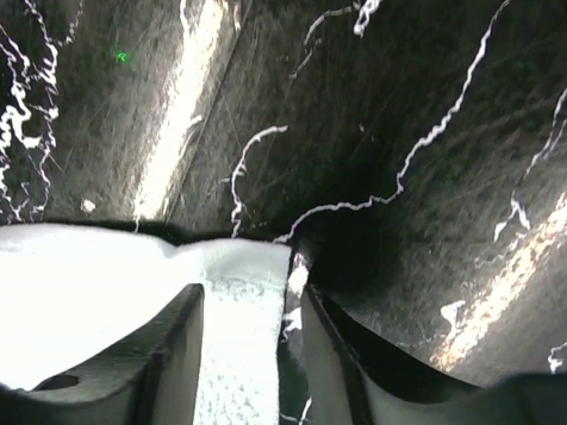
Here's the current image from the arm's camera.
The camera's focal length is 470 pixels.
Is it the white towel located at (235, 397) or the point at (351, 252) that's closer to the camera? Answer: the point at (351, 252)
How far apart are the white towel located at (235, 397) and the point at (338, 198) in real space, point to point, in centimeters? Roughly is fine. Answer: approx. 8 centimeters
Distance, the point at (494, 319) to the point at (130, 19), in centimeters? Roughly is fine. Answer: approx. 14 centimeters
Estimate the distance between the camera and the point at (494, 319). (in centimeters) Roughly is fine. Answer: approx. 14 centimeters
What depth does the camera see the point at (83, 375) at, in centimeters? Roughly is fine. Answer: approx. 8 centimeters
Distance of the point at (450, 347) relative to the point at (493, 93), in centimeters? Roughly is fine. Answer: approx. 8 centimeters
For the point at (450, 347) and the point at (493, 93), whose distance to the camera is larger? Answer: the point at (450, 347)
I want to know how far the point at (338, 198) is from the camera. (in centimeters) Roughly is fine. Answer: approx. 14 centimeters
